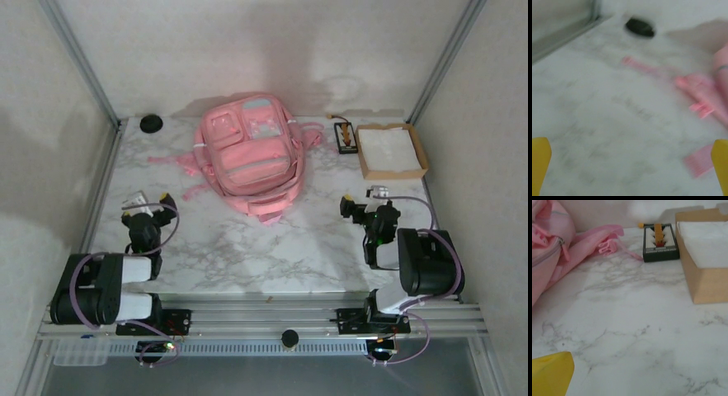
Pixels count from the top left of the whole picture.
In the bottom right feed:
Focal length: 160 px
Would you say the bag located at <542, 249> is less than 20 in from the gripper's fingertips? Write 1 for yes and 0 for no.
1

